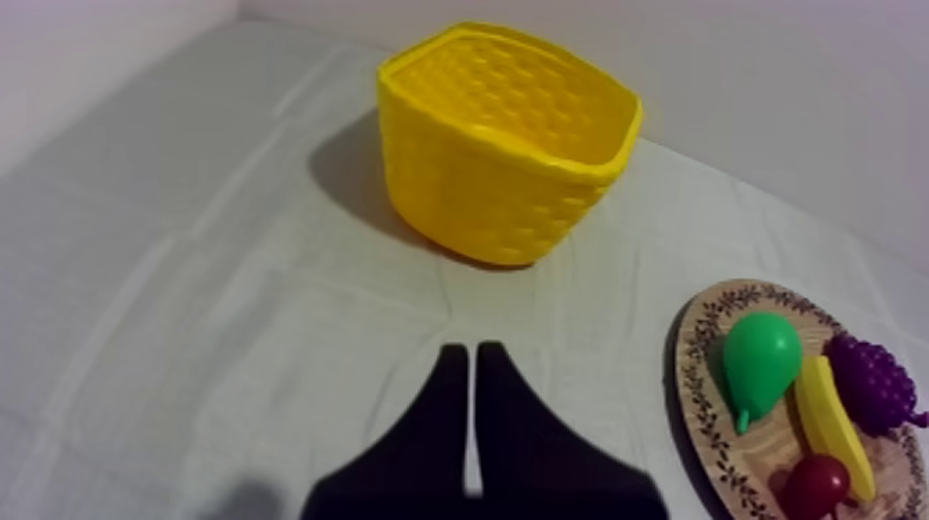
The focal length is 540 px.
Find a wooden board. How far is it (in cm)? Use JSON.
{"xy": [749, 461], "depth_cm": 34.0}
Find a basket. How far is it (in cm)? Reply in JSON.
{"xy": [510, 123], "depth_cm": 55.7}
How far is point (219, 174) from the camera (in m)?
0.42
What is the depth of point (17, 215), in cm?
32.5
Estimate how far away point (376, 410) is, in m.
0.31
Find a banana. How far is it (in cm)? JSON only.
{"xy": [830, 432], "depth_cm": 34.4}
